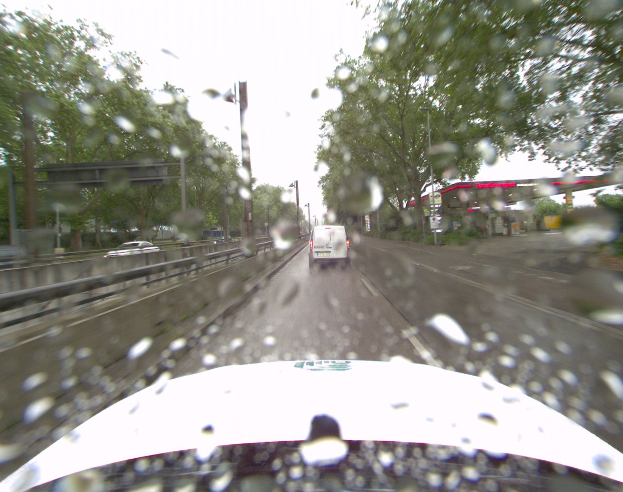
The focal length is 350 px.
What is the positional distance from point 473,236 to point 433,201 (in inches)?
200

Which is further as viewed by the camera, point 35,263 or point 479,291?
point 35,263

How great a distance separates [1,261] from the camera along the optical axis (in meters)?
11.5

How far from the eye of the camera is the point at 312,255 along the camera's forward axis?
13.6 metres

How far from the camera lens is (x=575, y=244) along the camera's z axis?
65.2 ft

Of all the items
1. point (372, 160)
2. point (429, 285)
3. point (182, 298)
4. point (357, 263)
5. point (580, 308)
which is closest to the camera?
point (182, 298)

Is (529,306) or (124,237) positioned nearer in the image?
(529,306)

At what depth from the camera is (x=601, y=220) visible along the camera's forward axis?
15.7 m

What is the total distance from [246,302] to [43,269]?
954 cm

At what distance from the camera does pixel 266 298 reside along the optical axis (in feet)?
27.2

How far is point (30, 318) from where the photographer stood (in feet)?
39.5

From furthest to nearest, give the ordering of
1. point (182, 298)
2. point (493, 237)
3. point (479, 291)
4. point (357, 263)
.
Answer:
point (493, 237)
point (357, 263)
point (479, 291)
point (182, 298)

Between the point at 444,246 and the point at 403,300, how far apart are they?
17961 mm

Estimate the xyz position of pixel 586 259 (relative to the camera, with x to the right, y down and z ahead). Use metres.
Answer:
(9.90, 0.48, 12.31)

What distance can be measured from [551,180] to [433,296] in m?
35.5

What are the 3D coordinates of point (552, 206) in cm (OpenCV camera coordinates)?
(4742, -762, 6690)

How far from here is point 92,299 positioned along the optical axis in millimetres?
15388

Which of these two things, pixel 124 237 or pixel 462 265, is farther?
pixel 124 237

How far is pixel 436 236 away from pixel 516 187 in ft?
53.0

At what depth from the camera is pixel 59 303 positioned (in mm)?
13442

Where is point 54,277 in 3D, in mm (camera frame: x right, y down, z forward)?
(-9615, 1134, 13323)

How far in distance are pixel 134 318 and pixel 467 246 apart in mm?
23709

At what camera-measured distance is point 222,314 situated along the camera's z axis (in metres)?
6.32
